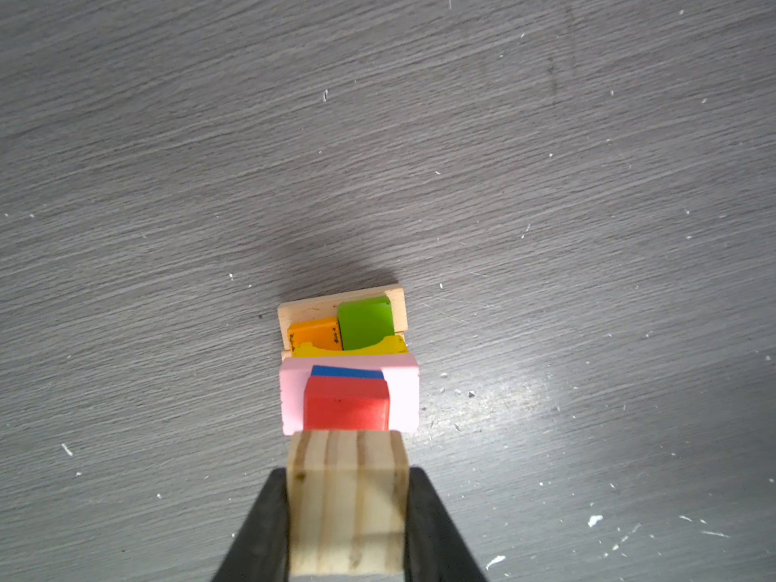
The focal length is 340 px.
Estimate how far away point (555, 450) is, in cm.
23.3
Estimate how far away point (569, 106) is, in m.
0.196
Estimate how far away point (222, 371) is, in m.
0.223
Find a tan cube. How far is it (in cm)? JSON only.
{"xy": [346, 500], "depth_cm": 7.9}
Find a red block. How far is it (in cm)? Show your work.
Pixel: (346, 408)
Opposite edges: (303, 403), (389, 403)
Size in the image = 389 - 303 = 86 px
True size ~ 2.9 cm
Depth = focal length * true size / size in the image = 340 * 2.9 / 86 = 11.5 cm
